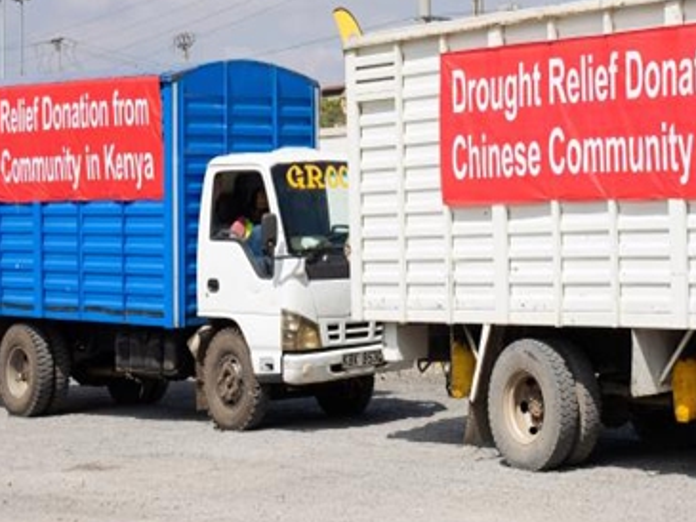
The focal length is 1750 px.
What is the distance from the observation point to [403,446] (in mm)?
14555

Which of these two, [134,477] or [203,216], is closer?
[134,477]

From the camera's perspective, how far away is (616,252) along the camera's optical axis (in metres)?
12.1

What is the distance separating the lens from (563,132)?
1248 centimetres

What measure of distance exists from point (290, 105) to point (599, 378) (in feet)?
17.8

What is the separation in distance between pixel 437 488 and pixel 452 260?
2.01 meters

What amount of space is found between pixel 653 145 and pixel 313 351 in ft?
15.1

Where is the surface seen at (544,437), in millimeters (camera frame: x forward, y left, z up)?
(12739, -1430, -1284)

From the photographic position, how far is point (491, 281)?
1309cm

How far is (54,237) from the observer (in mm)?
17410

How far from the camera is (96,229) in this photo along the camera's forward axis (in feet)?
55.5

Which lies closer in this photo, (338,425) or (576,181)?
(576,181)

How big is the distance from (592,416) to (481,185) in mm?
1905

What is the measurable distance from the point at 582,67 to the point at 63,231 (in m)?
6.74

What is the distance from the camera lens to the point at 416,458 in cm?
1383

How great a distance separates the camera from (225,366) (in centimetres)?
1587

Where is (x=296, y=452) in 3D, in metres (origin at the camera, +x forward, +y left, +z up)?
(14.30, 0.42, -1.56)

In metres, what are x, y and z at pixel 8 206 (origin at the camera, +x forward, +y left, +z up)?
(17.96, 3.47, 0.56)

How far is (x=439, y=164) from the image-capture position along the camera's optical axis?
13492 millimetres

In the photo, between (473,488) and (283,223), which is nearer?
(473,488)

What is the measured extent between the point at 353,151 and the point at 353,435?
9.03ft
